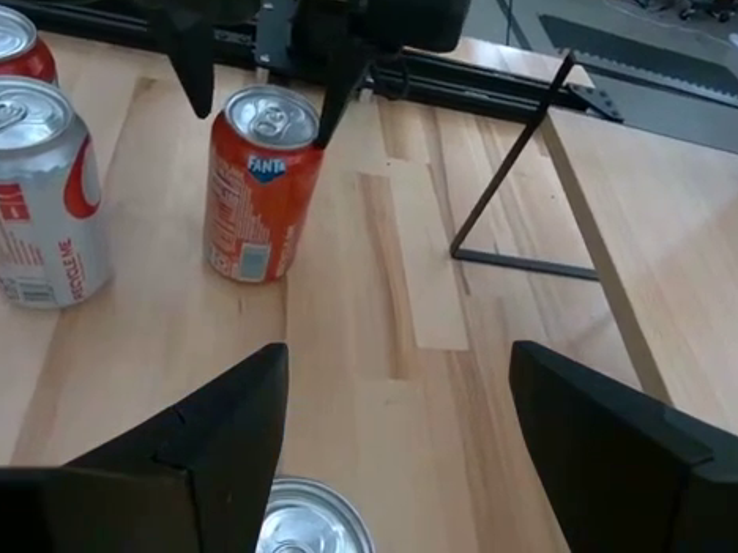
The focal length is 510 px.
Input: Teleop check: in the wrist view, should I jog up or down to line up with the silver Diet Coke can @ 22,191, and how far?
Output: 0.9 centimetres up
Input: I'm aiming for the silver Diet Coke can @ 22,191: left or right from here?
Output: Left
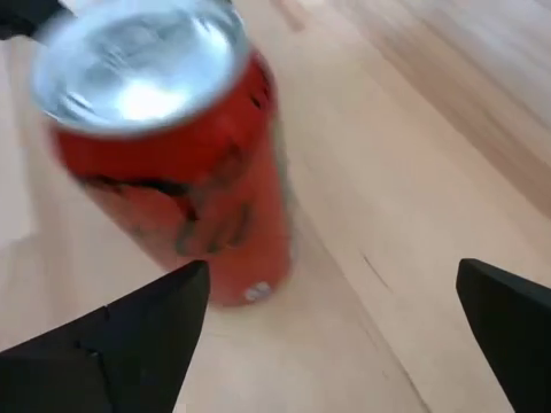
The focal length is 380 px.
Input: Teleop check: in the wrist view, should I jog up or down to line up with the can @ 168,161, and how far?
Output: 3.4 centimetres up
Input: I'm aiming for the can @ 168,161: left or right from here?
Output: Left
